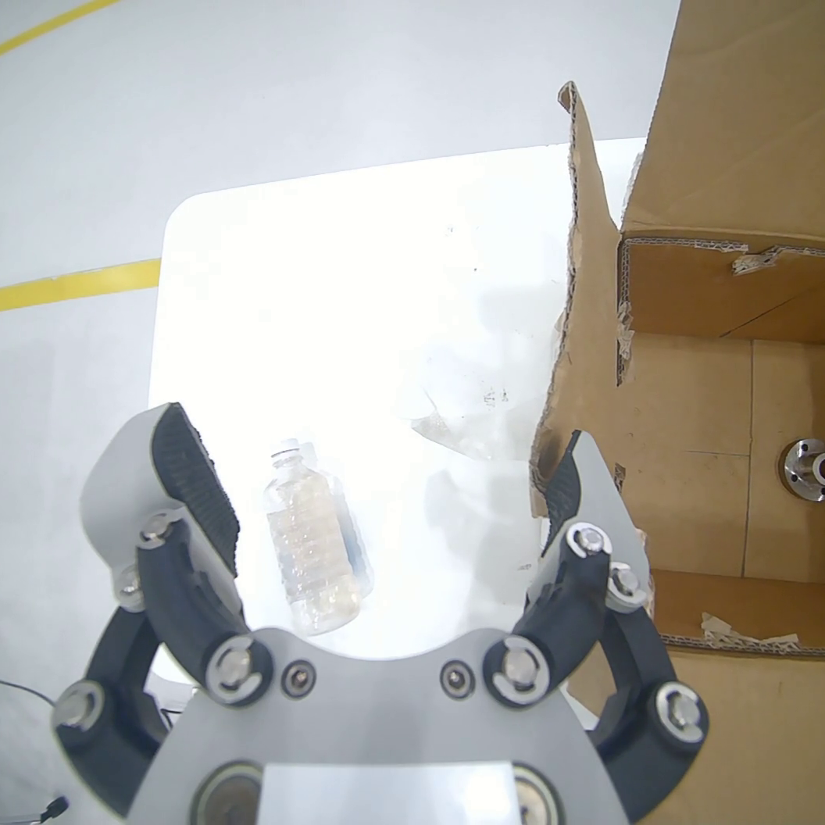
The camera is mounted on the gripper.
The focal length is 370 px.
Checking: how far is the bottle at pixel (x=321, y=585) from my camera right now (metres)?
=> 0.350 m
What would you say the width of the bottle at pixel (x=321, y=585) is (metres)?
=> 0.063 m
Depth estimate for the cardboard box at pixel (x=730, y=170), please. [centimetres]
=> 18.1 cm
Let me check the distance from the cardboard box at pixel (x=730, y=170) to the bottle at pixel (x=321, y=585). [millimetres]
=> 416 mm
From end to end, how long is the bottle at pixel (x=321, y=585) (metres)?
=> 0.183 m
